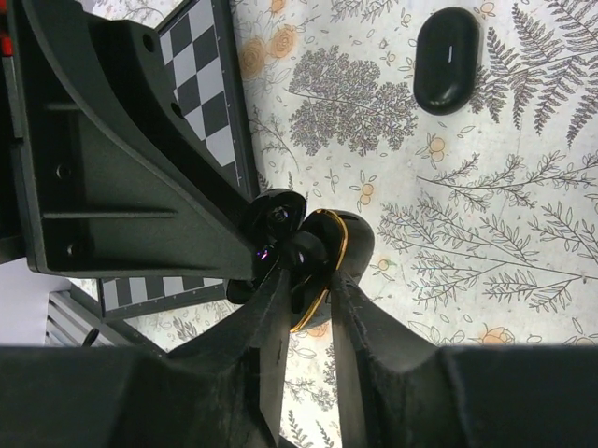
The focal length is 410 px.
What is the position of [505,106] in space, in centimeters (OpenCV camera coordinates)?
(12.9, -7.3, 24.7)

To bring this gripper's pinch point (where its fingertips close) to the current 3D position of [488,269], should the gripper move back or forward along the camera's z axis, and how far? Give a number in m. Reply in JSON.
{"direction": "forward", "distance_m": 0.103}

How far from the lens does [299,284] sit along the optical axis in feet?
0.49

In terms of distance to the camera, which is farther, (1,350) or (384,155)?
(384,155)

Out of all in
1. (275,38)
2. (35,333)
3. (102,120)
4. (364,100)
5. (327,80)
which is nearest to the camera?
(102,120)

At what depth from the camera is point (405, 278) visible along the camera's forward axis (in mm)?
288

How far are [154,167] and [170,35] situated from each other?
1.195ft

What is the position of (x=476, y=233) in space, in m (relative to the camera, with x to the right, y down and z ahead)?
(0.115, 0.006, 0.257)

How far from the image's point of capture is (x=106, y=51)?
176mm

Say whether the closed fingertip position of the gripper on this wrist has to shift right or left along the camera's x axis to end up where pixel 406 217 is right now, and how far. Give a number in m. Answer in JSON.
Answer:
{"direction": "right", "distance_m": 0.074}

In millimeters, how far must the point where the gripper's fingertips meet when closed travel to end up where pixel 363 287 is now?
170

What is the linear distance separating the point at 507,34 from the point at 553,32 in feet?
0.08

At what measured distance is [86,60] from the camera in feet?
0.48

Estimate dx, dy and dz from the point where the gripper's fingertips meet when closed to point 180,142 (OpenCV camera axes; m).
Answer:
(-0.054, -0.055, 0.024)

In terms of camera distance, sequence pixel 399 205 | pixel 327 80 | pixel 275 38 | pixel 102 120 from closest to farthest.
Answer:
pixel 102 120
pixel 399 205
pixel 327 80
pixel 275 38

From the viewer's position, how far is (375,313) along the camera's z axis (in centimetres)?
9.8

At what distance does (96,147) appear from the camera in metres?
0.15

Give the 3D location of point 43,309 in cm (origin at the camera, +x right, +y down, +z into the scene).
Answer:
(-44.7, 15.0, 71.5)

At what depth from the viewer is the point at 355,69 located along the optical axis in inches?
12.51

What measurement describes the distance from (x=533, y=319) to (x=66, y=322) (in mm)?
680

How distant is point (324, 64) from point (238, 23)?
12.7 cm

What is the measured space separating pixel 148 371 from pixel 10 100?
15.9 centimetres

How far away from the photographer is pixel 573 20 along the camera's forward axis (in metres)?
0.23

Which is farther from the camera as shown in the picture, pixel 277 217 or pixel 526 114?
pixel 526 114

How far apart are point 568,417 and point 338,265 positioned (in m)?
0.12

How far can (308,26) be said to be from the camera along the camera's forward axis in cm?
34.9

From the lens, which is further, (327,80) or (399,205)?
(327,80)
